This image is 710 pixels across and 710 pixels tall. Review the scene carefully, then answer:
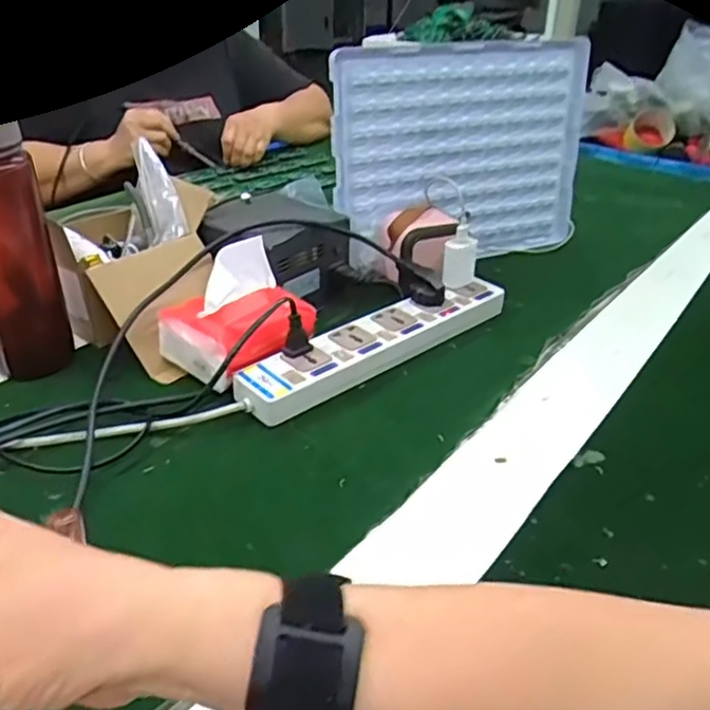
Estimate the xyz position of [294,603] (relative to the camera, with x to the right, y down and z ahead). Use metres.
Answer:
(-0.021, 0.086, 0.233)

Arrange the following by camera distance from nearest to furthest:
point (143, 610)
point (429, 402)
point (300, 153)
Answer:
point (143, 610) → point (429, 402) → point (300, 153)

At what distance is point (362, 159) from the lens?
767 millimetres

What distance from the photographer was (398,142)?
776 mm

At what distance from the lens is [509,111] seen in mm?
819

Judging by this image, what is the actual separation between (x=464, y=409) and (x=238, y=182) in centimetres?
68.3

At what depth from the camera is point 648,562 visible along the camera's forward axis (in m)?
0.450

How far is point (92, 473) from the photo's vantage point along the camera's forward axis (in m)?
0.500

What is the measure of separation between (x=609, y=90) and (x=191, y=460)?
1.097 meters

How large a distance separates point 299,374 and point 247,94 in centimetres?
89.3

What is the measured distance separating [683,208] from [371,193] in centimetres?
48.3

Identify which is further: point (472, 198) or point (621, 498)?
point (472, 198)

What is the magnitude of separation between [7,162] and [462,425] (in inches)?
17.08

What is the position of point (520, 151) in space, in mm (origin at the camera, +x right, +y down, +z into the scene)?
(205, -252, 833)

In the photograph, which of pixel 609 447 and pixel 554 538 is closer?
pixel 554 538

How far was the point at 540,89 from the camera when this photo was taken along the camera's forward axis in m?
0.819

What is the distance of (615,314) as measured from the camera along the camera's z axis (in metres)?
0.887

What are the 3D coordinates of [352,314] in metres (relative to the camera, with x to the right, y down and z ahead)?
(-0.003, -0.045, 0.745)

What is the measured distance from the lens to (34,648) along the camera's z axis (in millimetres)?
211

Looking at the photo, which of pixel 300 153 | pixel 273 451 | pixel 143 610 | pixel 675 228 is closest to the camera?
pixel 143 610

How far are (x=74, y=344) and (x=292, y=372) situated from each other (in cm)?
23.0

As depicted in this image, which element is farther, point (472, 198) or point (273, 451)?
point (472, 198)

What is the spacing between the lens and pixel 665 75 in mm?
1256
